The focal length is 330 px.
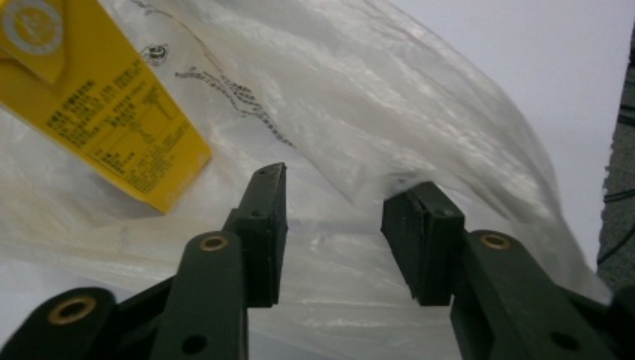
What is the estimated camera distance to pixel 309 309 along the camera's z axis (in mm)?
122

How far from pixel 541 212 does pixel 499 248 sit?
63 millimetres

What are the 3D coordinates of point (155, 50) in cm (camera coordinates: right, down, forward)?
(-11.4, -9.3, 22.9)

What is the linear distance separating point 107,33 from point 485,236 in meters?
0.127

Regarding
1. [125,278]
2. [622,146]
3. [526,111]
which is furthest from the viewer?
[622,146]

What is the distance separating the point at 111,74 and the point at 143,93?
0.046 feet

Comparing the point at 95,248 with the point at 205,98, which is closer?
the point at 95,248

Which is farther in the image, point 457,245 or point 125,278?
point 125,278

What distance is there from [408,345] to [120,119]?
13.0 centimetres

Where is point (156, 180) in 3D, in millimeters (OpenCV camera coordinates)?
(-73, 0, 149)

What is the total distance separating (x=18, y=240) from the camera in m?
0.172

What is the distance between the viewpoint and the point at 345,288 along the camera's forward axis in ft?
0.415

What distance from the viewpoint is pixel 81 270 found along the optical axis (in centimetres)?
15.9

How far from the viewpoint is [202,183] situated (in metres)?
0.172

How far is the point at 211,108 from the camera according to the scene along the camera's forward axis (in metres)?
0.195

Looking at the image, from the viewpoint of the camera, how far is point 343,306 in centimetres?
12.0

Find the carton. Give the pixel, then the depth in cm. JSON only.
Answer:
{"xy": [98, 96], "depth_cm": 11.0}

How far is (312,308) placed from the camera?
0.122m
